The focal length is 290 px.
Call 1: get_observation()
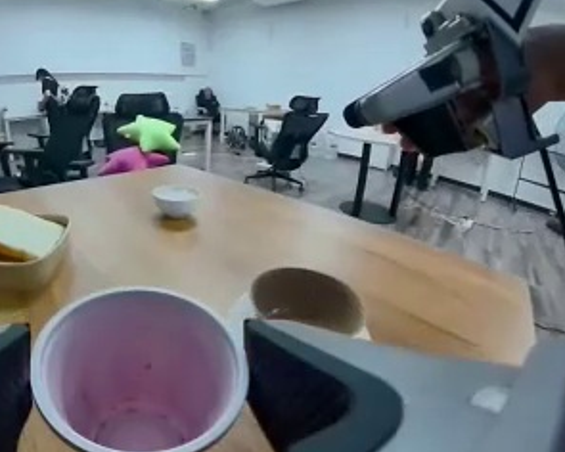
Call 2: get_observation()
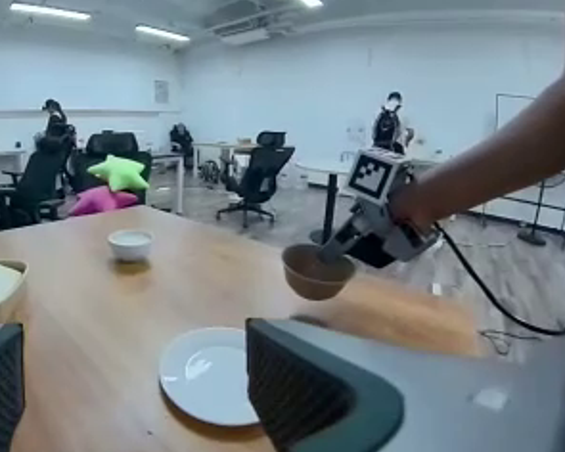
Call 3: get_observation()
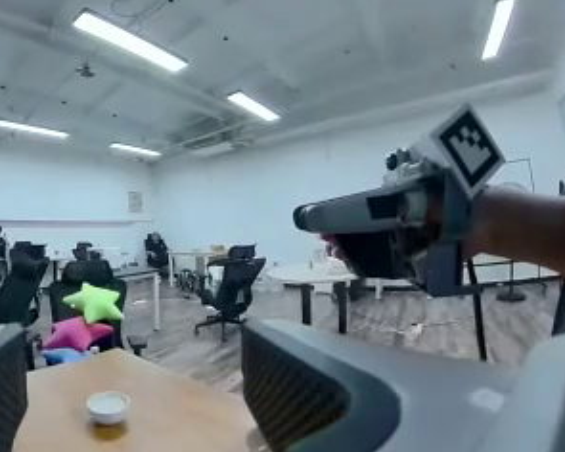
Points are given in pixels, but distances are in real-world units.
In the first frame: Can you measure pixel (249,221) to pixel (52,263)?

1.3 feet.

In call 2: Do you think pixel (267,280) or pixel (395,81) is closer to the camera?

Pixel (267,280).

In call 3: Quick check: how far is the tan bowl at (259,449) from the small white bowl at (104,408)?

1.2 feet.

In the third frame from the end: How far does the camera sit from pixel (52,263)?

1.0 feet.

